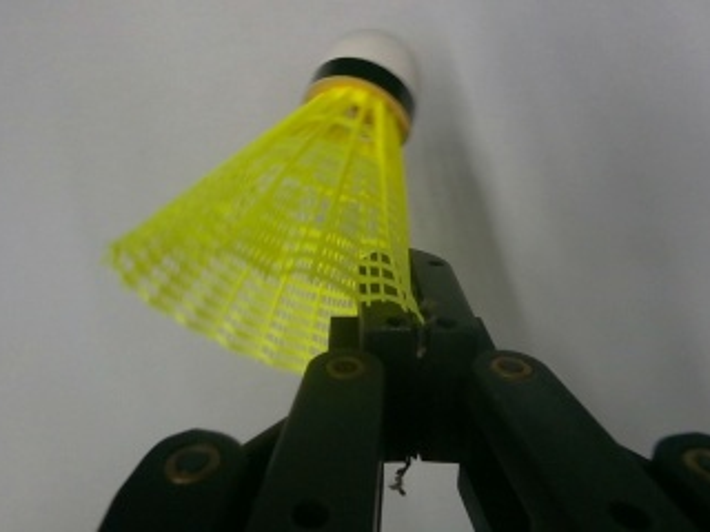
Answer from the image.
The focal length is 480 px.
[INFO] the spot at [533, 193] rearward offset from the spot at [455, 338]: 7.6 cm
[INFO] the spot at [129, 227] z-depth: 17.8 cm
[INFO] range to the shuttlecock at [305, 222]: 8.4 cm
